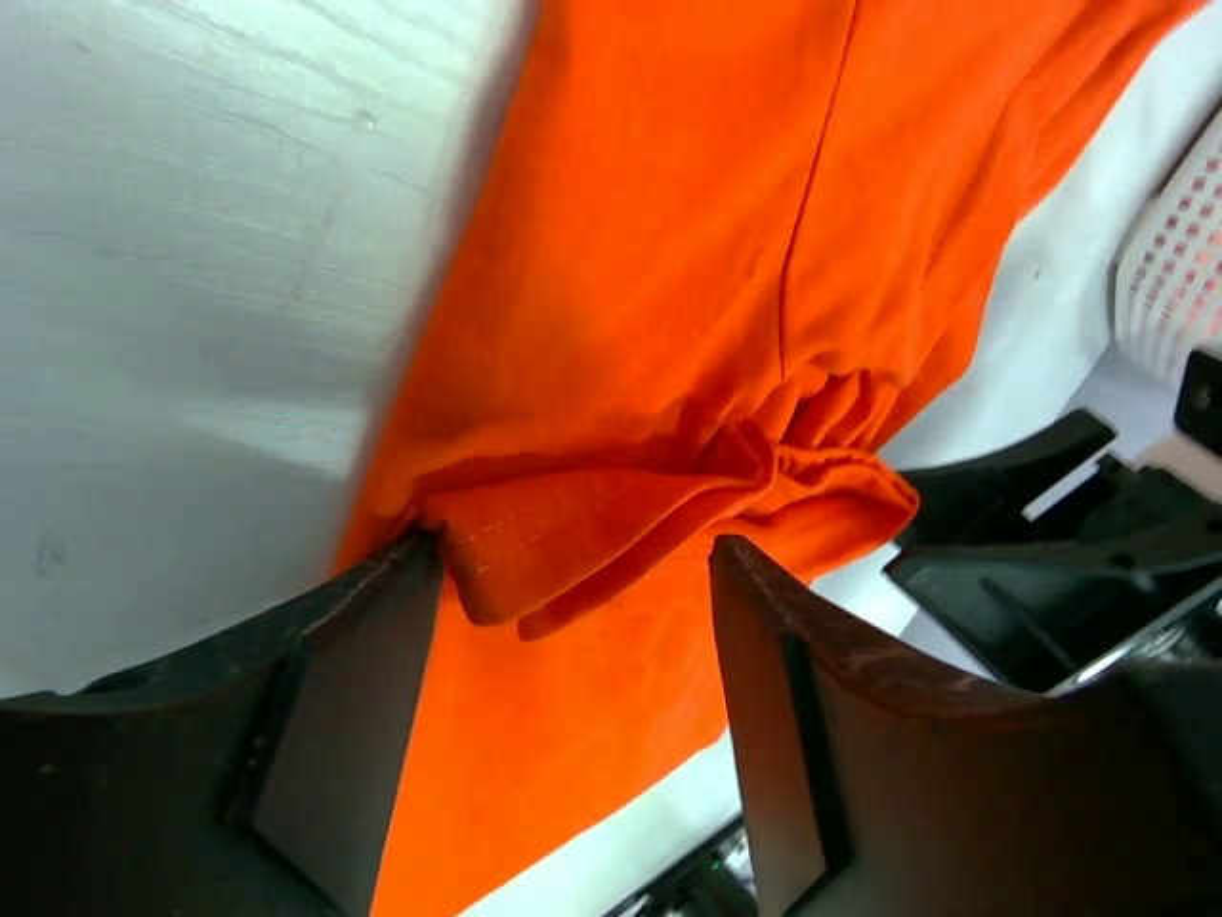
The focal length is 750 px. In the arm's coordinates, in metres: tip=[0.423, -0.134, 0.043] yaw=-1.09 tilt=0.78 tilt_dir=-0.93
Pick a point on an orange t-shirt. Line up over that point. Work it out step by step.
Orange t-shirt: at (728, 256)
Where the gripper would land: (569, 550)
Error right in the image ≈ 0.055 m
Error up in the image ≈ 0.039 m
Image right, in the arm's axes = (cos(yaw), sin(yaw)) = (cos(-1.09), sin(-1.09)) = (0.462, -0.887)
Image up, in the arm's axes = (-sin(yaw), cos(yaw)) = (0.887, 0.462)
Move = error right × image right + error up × image up = 0.055 × (0.462, -0.887) + 0.039 × (0.887, 0.462) = (0.060, -0.031) m
New position = tip + move = (0.423, -0.134) + (0.060, -0.031) = (0.483, -0.165) m
Distance to move = √(0.060² + (-0.031)²) = 0.068 m
Already lined up (within 0.02 m)? 0.068 ≥ 0.02, so no
